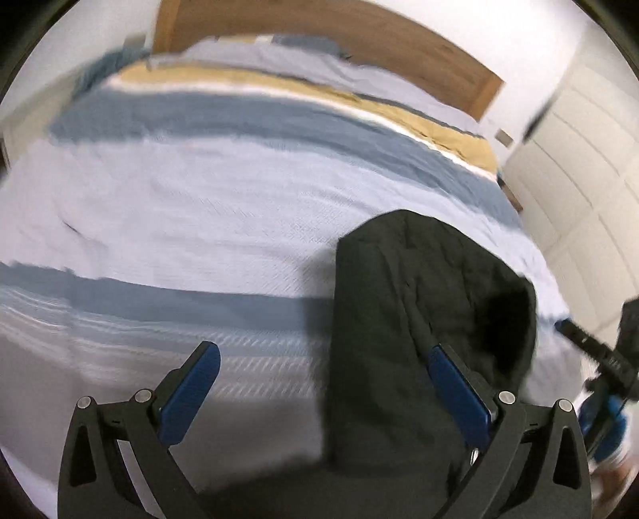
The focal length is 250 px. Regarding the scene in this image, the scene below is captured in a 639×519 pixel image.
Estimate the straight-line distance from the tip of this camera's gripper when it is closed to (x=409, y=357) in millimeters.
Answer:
80

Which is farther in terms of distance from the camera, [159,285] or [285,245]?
[285,245]

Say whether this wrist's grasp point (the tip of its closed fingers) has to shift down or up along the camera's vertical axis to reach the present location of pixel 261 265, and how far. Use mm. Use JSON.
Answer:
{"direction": "up", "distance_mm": 41}

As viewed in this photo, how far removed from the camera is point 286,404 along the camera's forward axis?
0.627 feet

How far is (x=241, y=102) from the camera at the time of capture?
0.486 metres

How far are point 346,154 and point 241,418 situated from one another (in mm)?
476

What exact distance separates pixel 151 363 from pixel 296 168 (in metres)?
0.347

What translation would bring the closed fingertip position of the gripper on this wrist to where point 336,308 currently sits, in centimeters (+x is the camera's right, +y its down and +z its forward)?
(0.9, -0.4, 7.4)

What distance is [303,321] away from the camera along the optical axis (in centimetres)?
24.1

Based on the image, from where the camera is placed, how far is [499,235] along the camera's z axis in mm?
527

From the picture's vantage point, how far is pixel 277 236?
0.950 ft

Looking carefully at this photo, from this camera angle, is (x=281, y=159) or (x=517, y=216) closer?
(x=281, y=159)

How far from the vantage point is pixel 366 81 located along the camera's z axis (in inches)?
29.36

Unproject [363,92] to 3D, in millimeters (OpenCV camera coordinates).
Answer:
(143, -674, 738)

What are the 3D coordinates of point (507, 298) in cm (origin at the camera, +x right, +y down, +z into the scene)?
(23.3, 3.4, 25.1)

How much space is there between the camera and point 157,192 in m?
0.265

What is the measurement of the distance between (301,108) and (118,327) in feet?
2.075

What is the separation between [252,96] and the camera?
1.713 ft

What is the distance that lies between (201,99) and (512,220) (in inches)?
39.99

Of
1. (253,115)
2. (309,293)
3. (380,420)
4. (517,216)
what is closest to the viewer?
(380,420)

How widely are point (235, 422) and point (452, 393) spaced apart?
17.2 centimetres

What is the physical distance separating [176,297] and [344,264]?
0.537 ft

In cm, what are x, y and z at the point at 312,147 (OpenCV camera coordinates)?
(-2.4, -24.2, 43.7)

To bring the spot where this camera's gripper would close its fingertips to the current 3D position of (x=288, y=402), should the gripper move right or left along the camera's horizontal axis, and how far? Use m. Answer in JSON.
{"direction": "left", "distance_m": 0.032}

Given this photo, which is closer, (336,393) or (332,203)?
(336,393)

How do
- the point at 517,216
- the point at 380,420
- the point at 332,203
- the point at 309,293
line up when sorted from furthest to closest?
the point at 517,216 > the point at 332,203 > the point at 309,293 > the point at 380,420

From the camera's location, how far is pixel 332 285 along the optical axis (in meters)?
0.276
